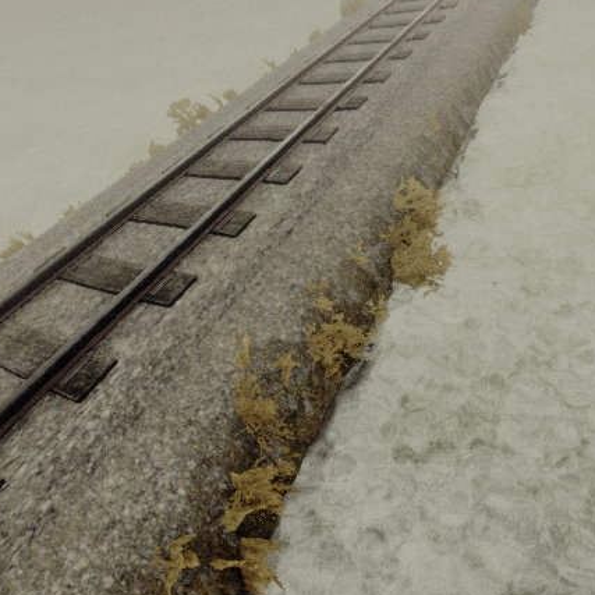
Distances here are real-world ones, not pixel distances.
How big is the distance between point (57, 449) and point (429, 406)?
11.9 feet

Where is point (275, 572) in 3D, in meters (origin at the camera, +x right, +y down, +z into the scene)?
(-0.19, 2.30, 3.59)

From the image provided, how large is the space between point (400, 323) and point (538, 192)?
13.0 ft

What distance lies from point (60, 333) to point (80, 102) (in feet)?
51.1

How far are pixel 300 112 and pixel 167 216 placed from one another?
3.96 metres

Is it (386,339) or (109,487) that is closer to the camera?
(109,487)

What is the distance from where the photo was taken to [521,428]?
4344mm

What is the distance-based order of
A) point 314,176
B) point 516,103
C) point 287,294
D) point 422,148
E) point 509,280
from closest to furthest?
point 287,294
point 509,280
point 314,176
point 422,148
point 516,103

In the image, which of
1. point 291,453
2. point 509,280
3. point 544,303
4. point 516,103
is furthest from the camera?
point 516,103

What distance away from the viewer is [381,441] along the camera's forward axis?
14.6 feet

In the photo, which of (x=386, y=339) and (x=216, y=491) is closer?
(x=216, y=491)

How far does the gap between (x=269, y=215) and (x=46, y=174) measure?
346 inches

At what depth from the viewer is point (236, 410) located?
4094 mm

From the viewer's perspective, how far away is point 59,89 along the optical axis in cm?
1942

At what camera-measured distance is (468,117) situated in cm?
897

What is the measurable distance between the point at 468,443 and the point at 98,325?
4007 millimetres

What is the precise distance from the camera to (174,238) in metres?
6.22

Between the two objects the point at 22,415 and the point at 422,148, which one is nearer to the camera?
the point at 22,415

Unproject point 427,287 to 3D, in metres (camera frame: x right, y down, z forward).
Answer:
(1.65, -0.11, 5.73)

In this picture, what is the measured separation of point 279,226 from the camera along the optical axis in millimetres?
6116

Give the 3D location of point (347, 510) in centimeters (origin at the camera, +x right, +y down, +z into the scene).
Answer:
(45, 194, 394)

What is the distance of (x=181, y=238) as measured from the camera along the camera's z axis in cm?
572

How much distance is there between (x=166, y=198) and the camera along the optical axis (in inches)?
283
